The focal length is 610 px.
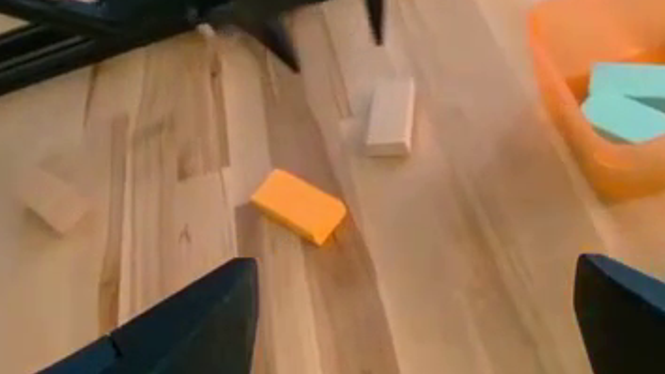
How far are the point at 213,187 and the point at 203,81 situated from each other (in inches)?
4.76

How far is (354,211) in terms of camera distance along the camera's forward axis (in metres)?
0.416

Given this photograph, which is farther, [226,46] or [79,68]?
[79,68]

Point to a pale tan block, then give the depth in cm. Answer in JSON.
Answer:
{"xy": [391, 115], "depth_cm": 44.3}

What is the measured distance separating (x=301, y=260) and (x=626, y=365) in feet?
1.068

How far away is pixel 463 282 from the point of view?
14.36 inches

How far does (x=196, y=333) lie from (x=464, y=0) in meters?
0.483

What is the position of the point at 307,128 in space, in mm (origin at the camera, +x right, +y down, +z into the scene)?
(-19, -45, 472)

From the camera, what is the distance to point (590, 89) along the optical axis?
1.300ft

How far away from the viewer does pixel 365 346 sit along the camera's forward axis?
35.9 cm

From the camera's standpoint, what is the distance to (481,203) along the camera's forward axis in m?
0.393

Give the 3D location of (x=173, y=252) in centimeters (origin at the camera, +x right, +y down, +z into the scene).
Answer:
(-11.1, 4.6, 43.8)

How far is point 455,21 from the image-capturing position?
1.632ft

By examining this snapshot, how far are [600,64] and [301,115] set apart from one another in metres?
0.223

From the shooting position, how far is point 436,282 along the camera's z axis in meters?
0.369

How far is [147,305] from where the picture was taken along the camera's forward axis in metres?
0.419

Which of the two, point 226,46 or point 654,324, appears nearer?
point 654,324

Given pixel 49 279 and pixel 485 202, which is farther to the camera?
pixel 49 279
